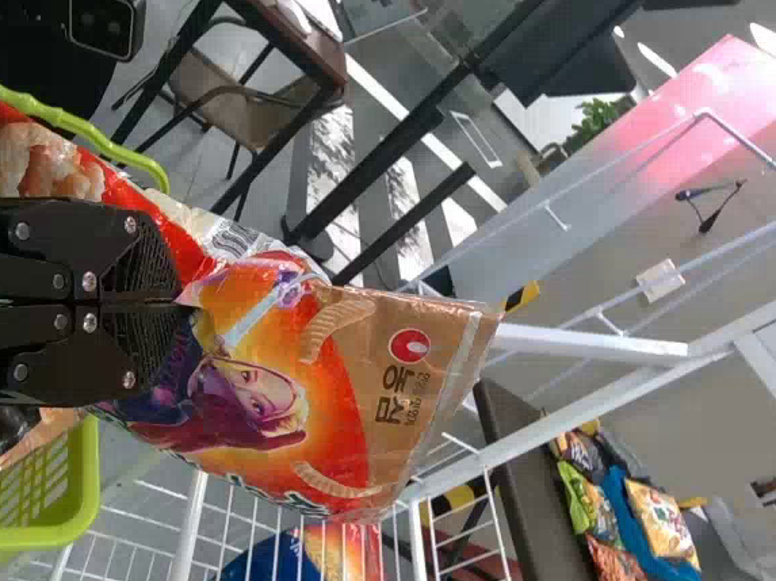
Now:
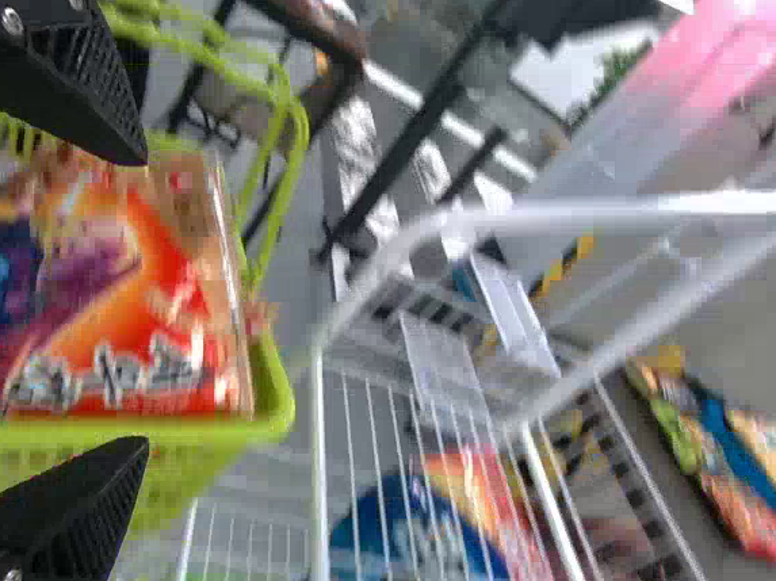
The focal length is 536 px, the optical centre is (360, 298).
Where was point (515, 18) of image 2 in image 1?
[499, 64]
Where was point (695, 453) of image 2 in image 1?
[589, 515]
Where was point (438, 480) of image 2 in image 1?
[312, 550]
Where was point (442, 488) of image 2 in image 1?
[314, 558]
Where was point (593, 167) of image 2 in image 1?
[549, 217]
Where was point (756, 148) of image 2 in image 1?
[696, 231]
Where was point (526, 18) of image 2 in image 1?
[508, 66]
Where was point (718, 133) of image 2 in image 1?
[667, 210]
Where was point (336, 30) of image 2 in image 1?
[318, 48]
